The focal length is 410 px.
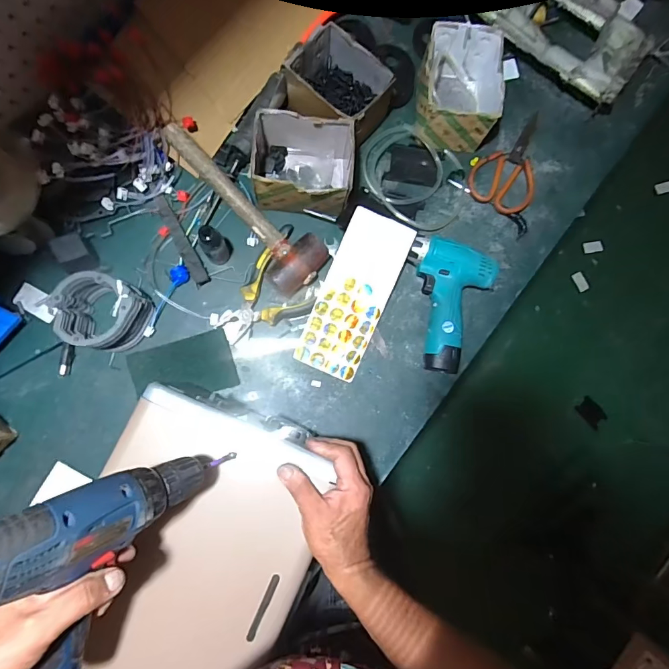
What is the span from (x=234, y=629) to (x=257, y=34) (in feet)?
2.61

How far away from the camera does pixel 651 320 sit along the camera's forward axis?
1.49m

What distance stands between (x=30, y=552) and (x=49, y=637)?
0.07m

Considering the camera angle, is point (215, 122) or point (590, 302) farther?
point (590, 302)

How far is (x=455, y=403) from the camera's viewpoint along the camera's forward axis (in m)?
1.38

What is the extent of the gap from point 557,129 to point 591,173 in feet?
0.31

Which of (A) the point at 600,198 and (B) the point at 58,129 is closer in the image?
(B) the point at 58,129

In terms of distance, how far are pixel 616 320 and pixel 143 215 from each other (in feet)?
5.09

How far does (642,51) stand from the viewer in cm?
65.1

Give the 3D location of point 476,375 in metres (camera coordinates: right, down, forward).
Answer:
(0.483, 0.137, 1.403)

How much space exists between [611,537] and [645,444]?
33.4 centimetres

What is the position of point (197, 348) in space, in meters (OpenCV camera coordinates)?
(-0.203, 0.021, 0.614)

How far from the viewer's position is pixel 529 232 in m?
0.67

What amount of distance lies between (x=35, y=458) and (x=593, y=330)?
156.2 centimetres

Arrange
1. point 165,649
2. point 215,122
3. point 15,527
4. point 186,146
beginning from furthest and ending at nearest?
point 215,122 → point 186,146 → point 165,649 → point 15,527

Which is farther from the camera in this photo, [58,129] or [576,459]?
[576,459]

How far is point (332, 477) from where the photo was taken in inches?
18.69

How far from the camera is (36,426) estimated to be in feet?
1.98

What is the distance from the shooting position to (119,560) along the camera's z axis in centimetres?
37.1

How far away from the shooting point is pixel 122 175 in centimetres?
64.8

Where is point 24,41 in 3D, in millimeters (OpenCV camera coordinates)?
(-406, -383, 542)

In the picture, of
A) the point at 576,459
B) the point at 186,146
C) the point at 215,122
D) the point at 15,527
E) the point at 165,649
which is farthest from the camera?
the point at 576,459

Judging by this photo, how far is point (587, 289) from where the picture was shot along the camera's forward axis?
139.4 centimetres
